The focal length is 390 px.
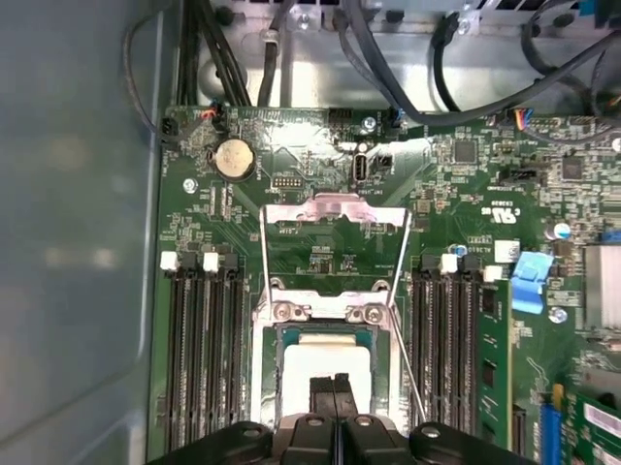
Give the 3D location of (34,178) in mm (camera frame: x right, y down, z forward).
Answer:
(-82, -17, 114)

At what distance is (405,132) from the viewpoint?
0.206 m

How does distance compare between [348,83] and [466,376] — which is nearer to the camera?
[466,376]

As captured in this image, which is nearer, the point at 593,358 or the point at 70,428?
the point at 70,428

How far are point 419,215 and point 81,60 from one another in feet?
0.536

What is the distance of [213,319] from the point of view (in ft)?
0.643

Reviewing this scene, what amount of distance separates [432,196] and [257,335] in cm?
11.6

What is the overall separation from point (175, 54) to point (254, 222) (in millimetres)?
111

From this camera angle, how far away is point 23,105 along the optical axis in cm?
10.8

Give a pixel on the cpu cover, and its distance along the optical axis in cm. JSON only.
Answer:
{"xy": [335, 206], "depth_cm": 15.2}

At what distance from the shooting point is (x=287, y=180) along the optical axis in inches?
8.04

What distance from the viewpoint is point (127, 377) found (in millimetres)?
178

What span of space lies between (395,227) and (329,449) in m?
0.130

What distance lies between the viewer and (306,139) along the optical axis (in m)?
0.206

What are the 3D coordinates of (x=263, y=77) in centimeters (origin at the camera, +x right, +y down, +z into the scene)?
(-2.6, -9.3, 22.5)

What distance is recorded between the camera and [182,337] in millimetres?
197

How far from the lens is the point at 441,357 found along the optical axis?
19.5cm

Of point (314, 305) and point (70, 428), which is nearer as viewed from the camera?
point (70, 428)
